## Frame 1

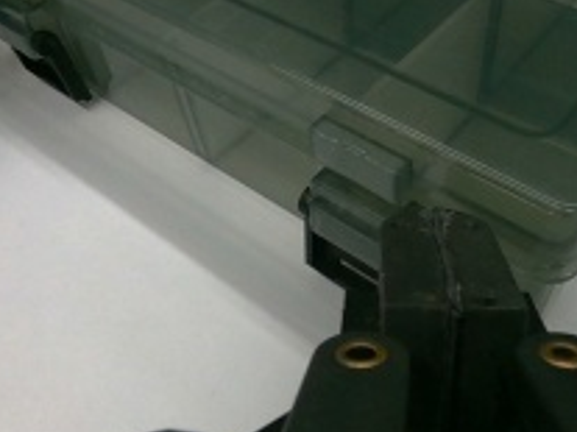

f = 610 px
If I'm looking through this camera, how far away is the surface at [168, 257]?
6.1 inches.
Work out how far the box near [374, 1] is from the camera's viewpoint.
7.2 inches.
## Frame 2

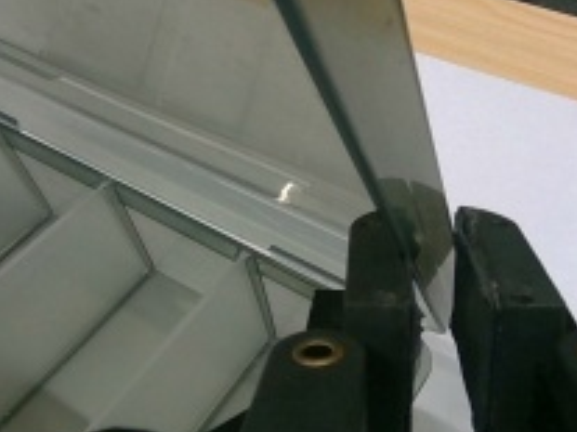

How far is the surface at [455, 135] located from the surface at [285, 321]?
4.3 inches.
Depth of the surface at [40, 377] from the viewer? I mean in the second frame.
7.1 inches.
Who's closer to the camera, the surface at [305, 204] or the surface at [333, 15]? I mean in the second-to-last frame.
The surface at [305, 204].
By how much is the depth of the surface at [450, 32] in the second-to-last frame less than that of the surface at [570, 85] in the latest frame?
5.6 inches.
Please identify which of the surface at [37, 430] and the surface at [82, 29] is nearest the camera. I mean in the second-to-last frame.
The surface at [37, 430].
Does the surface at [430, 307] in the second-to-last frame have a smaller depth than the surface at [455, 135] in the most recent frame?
Yes.
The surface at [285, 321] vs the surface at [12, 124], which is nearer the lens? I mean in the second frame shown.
The surface at [285, 321].
